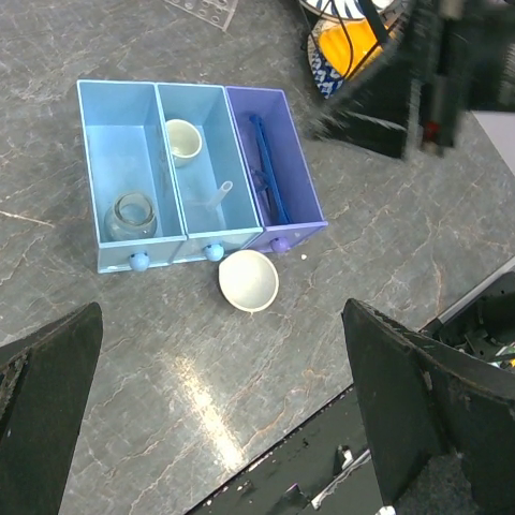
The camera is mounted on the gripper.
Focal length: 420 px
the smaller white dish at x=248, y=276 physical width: 0.063 meters
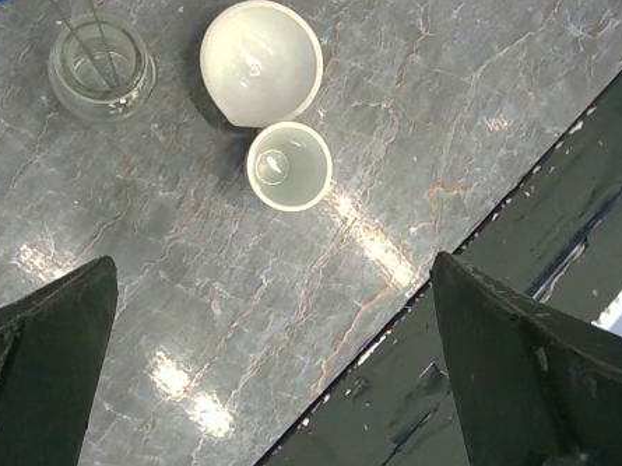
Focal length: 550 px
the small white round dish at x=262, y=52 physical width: 0.065 meters
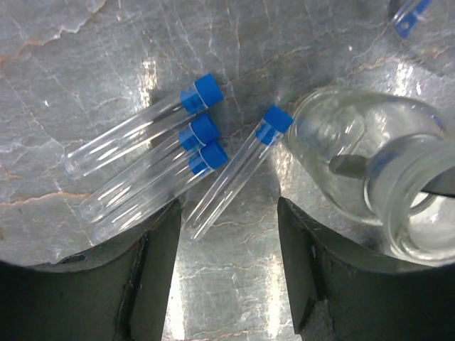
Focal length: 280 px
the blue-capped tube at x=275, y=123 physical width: 0.014 meters
